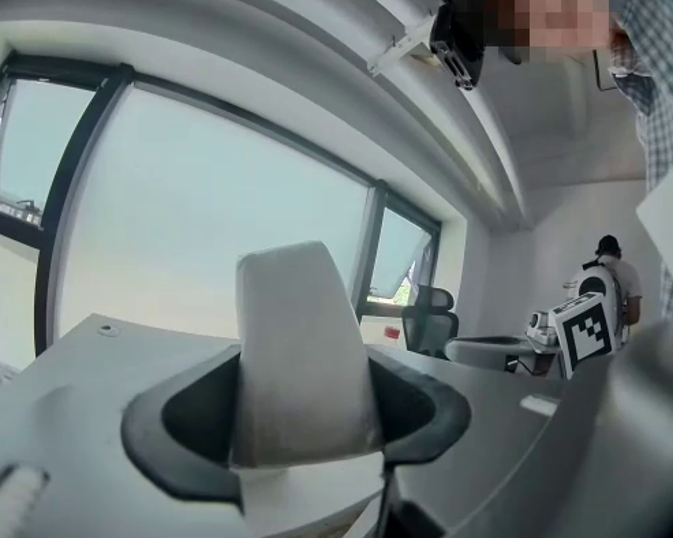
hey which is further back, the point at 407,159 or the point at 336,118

The point at 407,159 is further away.

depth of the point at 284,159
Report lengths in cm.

Roughly 103.1 centimetres.

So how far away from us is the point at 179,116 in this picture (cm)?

Around 65.3 centimetres.

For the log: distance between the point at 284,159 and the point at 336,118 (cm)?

Looks like 37.7 centimetres.

